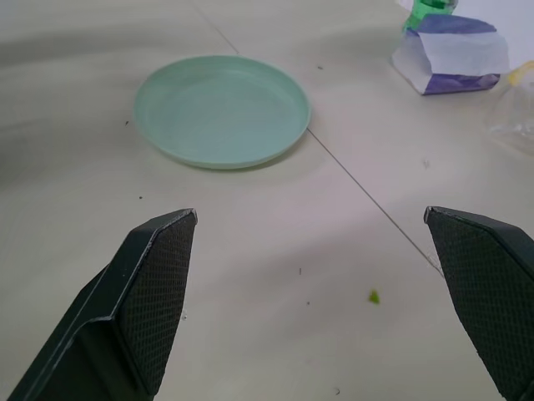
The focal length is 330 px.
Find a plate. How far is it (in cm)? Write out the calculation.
Pixel: (222, 109)
Edges: (133, 112), (309, 112)
Apparent span = 309 − 133 = 176 px
Physical span ≈ 19.3 cm
Depth = focal length × physical span ÷ apparent span = 330 × 19.3 ÷ 176 = 36.2 cm
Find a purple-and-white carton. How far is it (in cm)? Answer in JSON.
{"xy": [450, 54], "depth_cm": 44.0}
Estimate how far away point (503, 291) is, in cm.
7.0
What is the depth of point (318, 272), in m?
0.266
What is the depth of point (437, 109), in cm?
44.3
